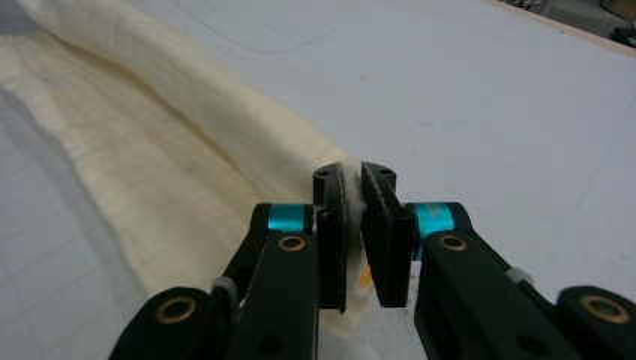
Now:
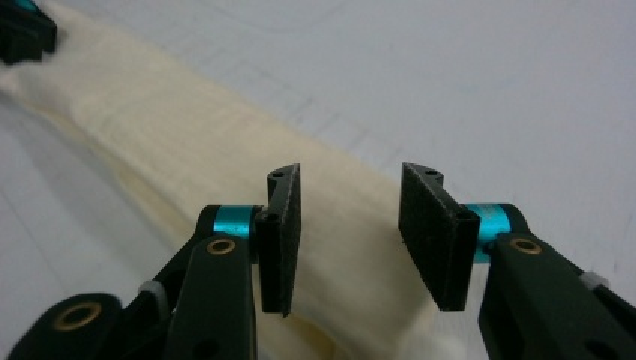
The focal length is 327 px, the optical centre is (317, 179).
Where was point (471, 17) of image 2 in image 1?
[440, 57]
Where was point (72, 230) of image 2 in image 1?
[27, 218]
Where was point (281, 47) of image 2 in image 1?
[259, 66]
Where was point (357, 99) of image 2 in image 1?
[321, 121]
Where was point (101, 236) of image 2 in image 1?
[54, 226]
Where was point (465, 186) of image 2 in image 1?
hidden
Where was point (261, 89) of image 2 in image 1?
hidden
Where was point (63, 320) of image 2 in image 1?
on the gripper
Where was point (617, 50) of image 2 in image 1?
[565, 101]
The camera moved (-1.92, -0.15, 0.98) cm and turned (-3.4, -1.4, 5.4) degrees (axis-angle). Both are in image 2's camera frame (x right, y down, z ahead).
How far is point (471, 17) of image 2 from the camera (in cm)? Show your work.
Same point in image 1: (440, 57)
Lens distortion: small
Without the rotation = (440, 57) rotated by (3.4, 1.4, -5.4) degrees = (439, 21)
Disparity in x = 439 - 471 = -32 px
Pixels from centre = 439 - 317 = 122 px
Depth = (focal length * move right - pixels from centre * move ahead) / disparity = (327 * (-1.92) - 122 * 0.98) / (-32) = (-627.84 - 119.56) / (-32) = -747.4 / (-32) = 23.4 cm
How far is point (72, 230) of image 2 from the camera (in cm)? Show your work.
Same point in image 1: (27, 218)
Lens distortion: small
Without the rotation = (27, 218) rotated by (3.4, 1.4, -5.4) degrees = (47, 224)
Disparity in x = 47 - 72 = -25 px
Pixels from centre = 47 - 317 = -270 px
Depth = (focal length * move right - pixels from centre * move ahead) / disparity = (327 * (-1.92) - (-270) * 0.98) / (-25) = (-627.84 - (-264.6)) / (-25) = -363.24 / (-25) = 14.5 cm
